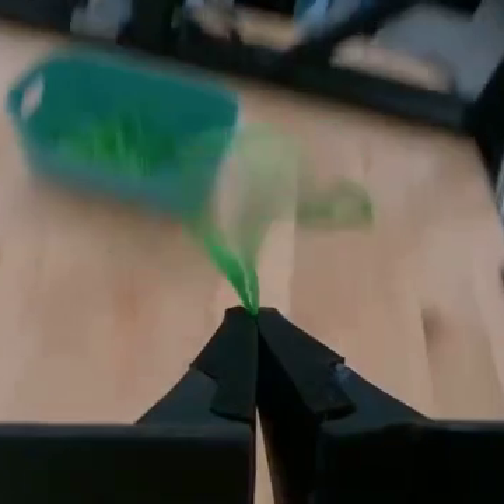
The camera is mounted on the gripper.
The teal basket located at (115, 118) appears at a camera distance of 37.7cm.
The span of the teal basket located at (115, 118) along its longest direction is 16.0cm.
